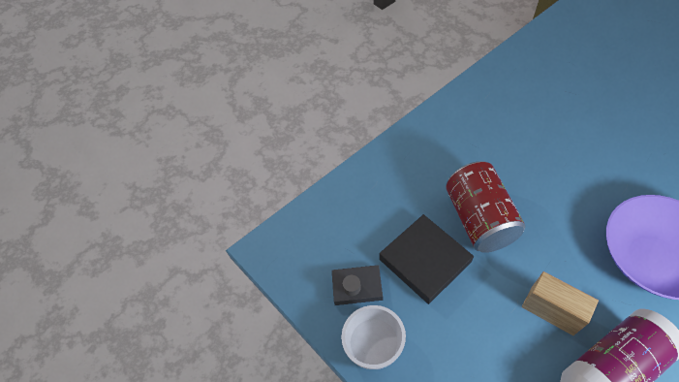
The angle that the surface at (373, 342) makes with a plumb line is 90 deg.
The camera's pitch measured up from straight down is 34 deg.
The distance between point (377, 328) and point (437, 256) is 12.6 cm.
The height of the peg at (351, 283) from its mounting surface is 1.6 cm.
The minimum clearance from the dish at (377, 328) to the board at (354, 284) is 2.0 cm.
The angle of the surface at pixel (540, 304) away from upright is 0 deg.
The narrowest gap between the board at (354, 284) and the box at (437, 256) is 1.0 cm.
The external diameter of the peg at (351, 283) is 2.3 cm.
